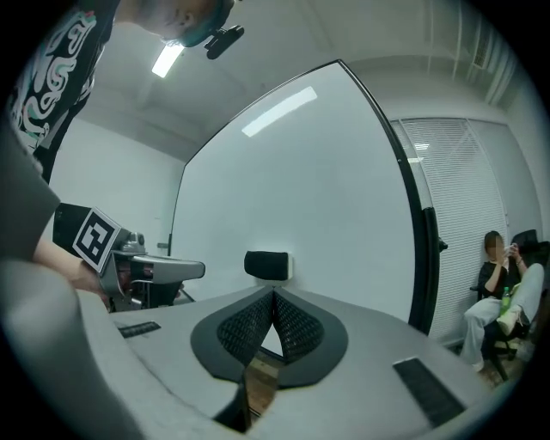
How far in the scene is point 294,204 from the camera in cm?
26.6

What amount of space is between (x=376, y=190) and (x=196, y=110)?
248.1 cm

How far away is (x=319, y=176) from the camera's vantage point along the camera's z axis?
245 mm

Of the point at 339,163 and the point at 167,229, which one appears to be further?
the point at 167,229

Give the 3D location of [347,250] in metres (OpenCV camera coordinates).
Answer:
(0.118, 0.052, 0.194)

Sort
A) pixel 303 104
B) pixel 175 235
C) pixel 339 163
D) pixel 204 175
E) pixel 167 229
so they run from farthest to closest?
1. pixel 167 229
2. pixel 175 235
3. pixel 204 175
4. pixel 303 104
5. pixel 339 163

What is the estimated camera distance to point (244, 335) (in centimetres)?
6.4

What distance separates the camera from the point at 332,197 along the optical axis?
0.22 m

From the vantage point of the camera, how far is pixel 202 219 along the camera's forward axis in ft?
1.63

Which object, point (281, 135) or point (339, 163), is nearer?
point (339, 163)

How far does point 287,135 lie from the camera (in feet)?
1.02

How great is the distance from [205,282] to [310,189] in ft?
1.52

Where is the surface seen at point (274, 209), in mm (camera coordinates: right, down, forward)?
(-2, -21, 293)

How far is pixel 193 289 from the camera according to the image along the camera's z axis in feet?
1.53

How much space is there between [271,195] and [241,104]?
2100mm

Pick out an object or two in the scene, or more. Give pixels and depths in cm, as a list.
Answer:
- eraser (267, 265): 23.6 cm

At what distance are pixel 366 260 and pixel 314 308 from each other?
0.16 metres

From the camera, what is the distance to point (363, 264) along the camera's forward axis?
17.5cm
